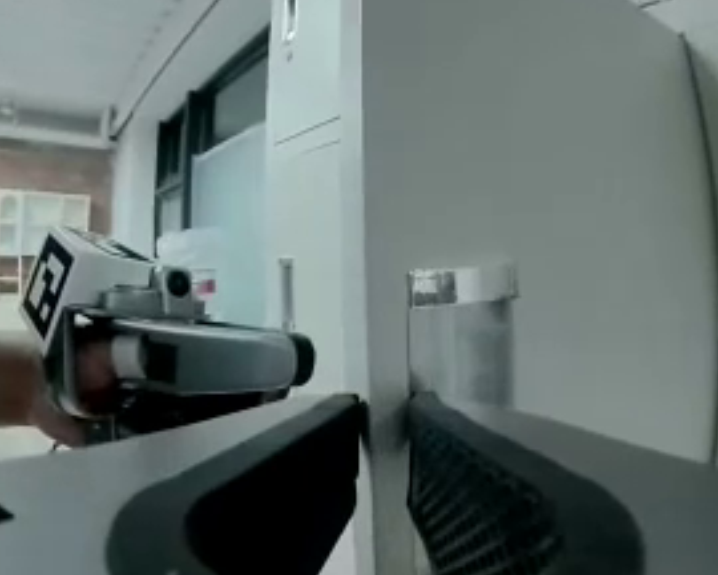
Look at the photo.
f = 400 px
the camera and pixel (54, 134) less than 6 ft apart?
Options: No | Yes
No
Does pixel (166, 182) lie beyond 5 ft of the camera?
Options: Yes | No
Yes
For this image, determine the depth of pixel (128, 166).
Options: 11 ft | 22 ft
11 ft
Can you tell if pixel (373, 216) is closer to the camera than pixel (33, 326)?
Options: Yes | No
Yes
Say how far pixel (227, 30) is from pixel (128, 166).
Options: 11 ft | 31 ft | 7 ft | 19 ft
7 ft
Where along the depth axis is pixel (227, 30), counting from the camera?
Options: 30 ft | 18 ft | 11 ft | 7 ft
7 ft
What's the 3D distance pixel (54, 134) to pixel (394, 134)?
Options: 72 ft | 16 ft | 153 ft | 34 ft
16 ft
